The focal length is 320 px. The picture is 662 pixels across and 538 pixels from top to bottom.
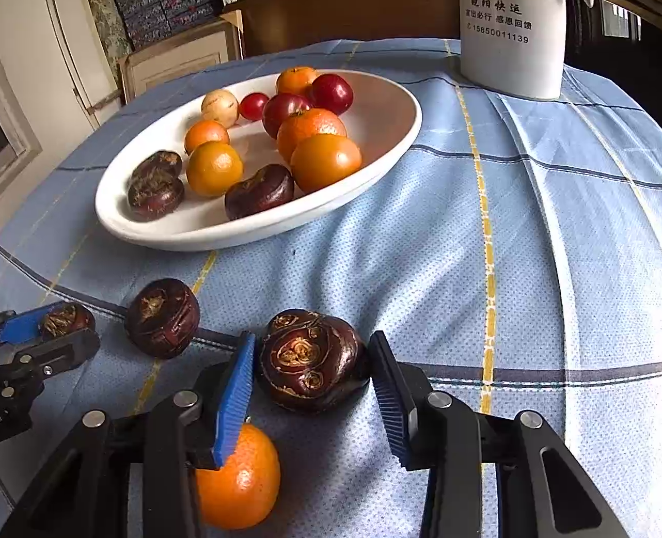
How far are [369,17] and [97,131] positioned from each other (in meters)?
0.927

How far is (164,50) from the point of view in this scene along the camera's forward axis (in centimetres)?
95.1

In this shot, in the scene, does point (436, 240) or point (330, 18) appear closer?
point (436, 240)

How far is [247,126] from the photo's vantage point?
27.5 cm

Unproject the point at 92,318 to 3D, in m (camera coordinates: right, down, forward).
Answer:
(-0.137, 0.030, 0.144)

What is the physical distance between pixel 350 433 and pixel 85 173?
1.443 feet

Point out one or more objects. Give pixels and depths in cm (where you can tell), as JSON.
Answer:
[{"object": "white oval plate", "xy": [390, 150]}, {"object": "orange", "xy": [237, 475], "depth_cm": 8.0}, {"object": "white jug", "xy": [514, 5]}]

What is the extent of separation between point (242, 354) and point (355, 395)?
0.047 m

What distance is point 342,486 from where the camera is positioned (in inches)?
3.80

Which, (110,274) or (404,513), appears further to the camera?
(110,274)

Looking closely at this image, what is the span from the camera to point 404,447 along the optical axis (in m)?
0.069

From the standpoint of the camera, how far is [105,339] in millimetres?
152

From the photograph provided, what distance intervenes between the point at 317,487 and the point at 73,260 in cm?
25.6

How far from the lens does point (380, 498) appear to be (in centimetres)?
9.1

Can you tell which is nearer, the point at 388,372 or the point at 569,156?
the point at 388,372

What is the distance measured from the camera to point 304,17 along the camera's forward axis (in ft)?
2.852

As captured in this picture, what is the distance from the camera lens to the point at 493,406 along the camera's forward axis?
0.349ft

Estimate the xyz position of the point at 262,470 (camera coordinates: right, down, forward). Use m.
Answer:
(-0.021, 0.065, 0.085)
